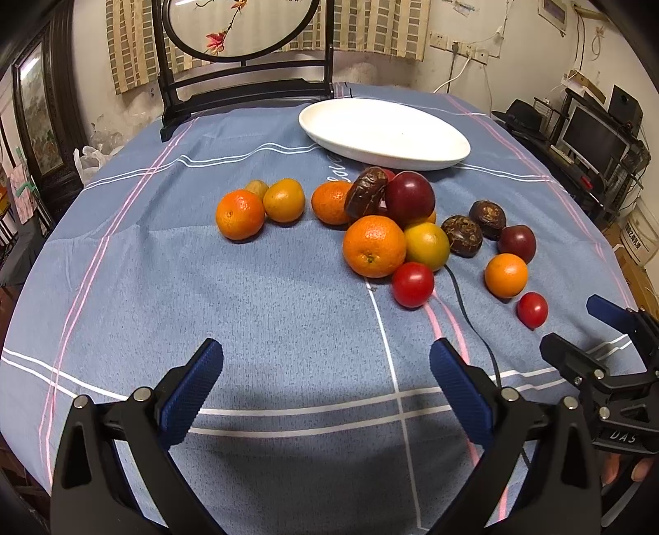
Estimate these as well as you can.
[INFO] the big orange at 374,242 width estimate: 1.7 inches.
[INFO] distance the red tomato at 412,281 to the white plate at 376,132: 11.7 inches.
